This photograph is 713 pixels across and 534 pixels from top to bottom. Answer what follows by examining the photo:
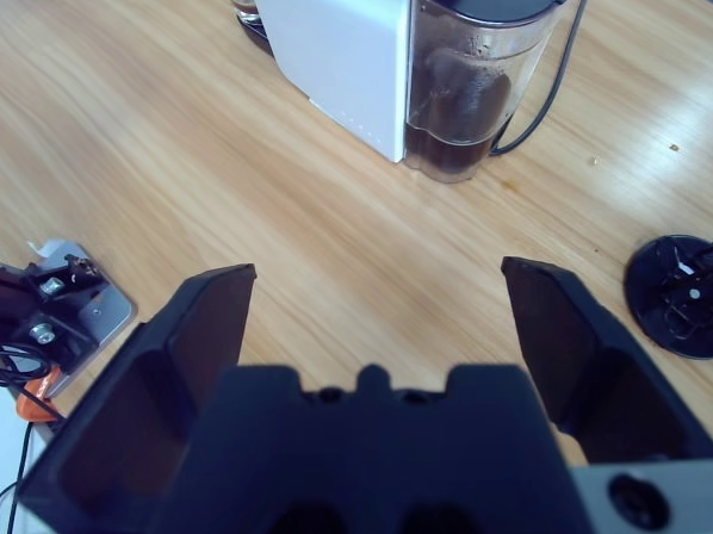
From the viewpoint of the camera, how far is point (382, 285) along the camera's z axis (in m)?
0.330

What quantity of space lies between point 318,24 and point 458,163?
0.160 metres

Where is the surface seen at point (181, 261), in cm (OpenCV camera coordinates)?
(-17.0, -0.5, 35.4)

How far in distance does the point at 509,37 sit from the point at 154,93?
395mm

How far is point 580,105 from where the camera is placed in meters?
0.370

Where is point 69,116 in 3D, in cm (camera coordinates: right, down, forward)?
(-33.2, -17.4, 42.5)

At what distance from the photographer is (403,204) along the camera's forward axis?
0.354m

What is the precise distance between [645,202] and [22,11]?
0.821 metres

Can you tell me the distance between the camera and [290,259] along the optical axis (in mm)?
346

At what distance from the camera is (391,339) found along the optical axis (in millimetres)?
314

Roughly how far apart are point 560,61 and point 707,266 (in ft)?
0.852

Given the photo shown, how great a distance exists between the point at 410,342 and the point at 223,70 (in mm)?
375

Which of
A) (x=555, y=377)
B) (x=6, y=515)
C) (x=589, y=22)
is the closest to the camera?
(x=555, y=377)

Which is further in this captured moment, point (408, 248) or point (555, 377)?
point (408, 248)

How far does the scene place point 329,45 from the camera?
0.297m

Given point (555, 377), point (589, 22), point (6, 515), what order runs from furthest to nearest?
1. point (589, 22)
2. point (6, 515)
3. point (555, 377)

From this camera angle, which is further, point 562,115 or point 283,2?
point 562,115

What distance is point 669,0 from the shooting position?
403mm

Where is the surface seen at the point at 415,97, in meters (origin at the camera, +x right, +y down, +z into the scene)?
(0.046, -0.131, 0.278)

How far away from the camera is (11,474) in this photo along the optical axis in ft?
1.006

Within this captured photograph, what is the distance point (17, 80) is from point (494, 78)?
1.876ft

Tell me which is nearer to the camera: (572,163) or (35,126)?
(572,163)

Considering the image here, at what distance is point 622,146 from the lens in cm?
35.1
